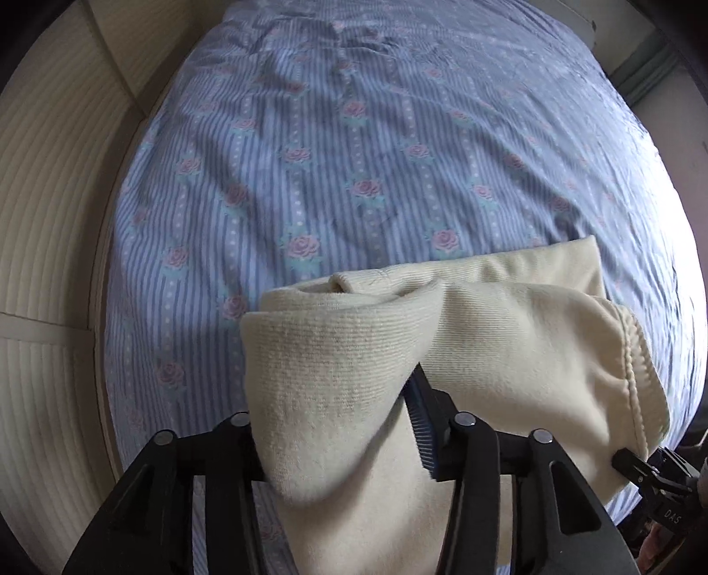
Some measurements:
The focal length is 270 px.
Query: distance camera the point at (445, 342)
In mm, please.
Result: Approx. 128 millimetres.
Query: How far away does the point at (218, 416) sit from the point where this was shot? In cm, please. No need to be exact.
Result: Approx. 16 centimetres.
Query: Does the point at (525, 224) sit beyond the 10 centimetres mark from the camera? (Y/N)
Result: Y.
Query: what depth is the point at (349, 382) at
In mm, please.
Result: Approx. 75 millimetres.
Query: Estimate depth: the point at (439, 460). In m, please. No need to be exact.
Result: Approx. 0.06 metres.
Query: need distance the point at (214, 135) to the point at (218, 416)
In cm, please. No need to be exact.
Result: Approx. 25 centimetres.
